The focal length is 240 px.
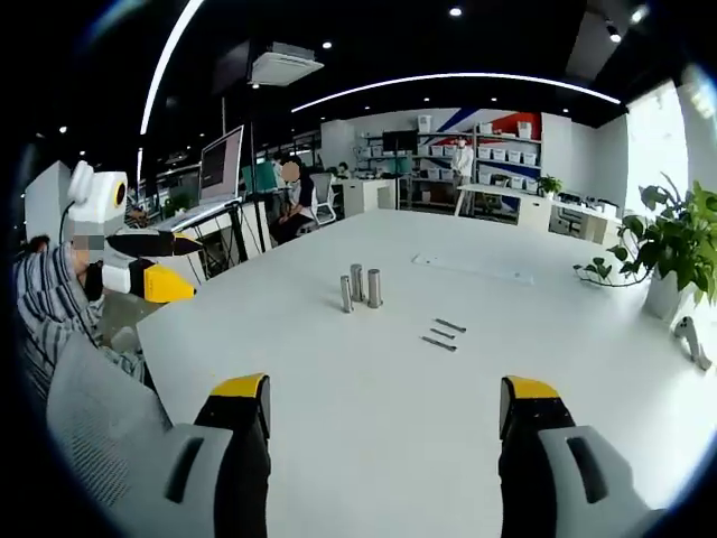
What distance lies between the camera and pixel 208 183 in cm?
72.2

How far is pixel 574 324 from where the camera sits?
0.31m

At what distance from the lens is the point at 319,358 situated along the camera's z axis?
317 mm

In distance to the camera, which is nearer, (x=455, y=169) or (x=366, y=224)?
(x=366, y=224)

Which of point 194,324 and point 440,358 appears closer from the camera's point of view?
point 440,358

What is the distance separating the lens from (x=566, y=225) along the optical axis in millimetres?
3050

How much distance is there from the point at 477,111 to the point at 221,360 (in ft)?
19.90

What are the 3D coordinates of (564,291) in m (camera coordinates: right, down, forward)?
(0.438, 0.039, 0.414)

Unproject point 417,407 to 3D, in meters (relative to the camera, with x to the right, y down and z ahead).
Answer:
(0.049, 0.147, 0.232)

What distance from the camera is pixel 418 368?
28.9cm

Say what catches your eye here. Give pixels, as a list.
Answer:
- seated person (295,185)

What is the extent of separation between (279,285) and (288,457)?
1.425 feet

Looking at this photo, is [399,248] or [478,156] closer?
[399,248]

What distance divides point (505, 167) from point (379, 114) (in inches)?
132.76

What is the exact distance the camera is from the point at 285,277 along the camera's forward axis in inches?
23.34

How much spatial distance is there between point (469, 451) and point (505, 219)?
4.74m

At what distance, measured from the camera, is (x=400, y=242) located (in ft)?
2.65

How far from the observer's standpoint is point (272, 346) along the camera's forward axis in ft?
1.11
